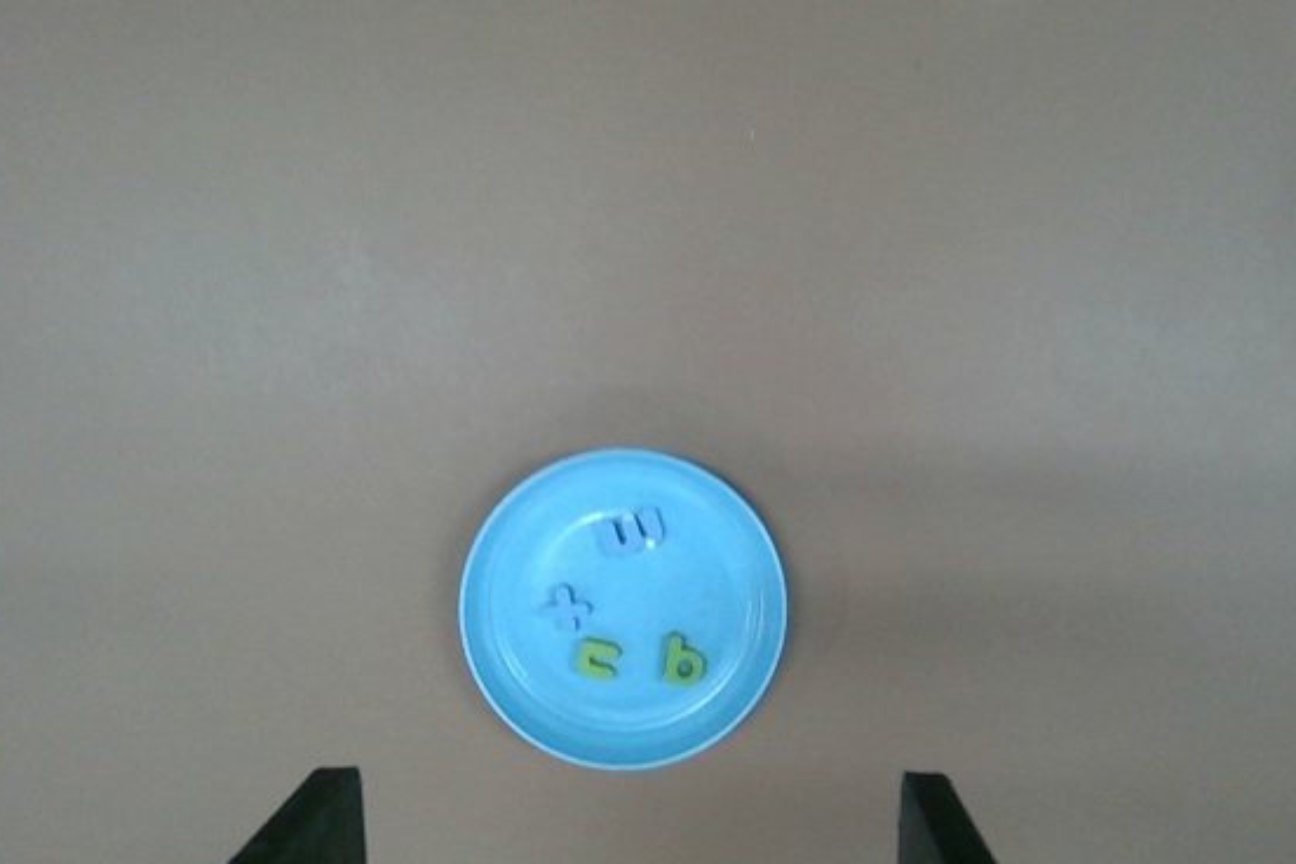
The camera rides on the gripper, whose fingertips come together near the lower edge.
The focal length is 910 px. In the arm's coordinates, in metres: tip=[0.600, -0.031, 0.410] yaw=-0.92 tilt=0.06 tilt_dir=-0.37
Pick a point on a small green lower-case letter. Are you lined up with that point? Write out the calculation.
Small green lower-case letter: pixel (684, 663)
Where the gripper would land: (637, 544)
Error right in the image ≈ 0.028 m
Error up in the image ≈ -0.078 m
Image right, in the arm's axes = (cos(yaw), sin(yaw)) = (cos(-0.92), sin(-0.92)) = (0.606, -0.796)
Image up, in the arm's axes = (-sin(yaw), cos(yaw)) = (0.796, 0.606)
Move = error right · image right + error up · image up = 0.028 · (0.606, -0.796) + (-0.078) · (0.796, 0.606) = (-0.045, -0.070) m
New position = tip + move = (0.600, -0.031) + (-0.045, -0.070) = (0.555, -0.101) m
Distance to move = √((-0.045)² + (-0.070)²) = 0.083 m
Lined up (within 0.02 m)? 0.083 ≥ 0.02, so no
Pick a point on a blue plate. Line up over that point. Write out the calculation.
Blue plate: pixel (625, 576)
Where the gripper would land: (637, 544)
Error right in the image ≈ -0.008 m
Error up in the image ≈ -0.020 m
Image right, in the arm's axes = (cos(yaw), sin(yaw)) = (cos(-0.92), sin(-0.92)) = (0.606, -0.796)
Image up, in the arm's axes = (-sin(yaw), cos(yaw)) = (0.796, 0.606)
Move = error right · image right + error up · image up = -0.008 · (0.606, -0.796) + (-0.020) · (0.796, 0.606) = (-0.021, -0.006) m
New position = tip + move = (0.600, -0.031) + (-0.021, -0.006) = (0.579, -0.037) m
Distance to move = √((-0.021)² + (-0.006)²) = 0.022 m
Lined up before moving (within 0.02 m)? 0.022 ≥ 0.02, so no
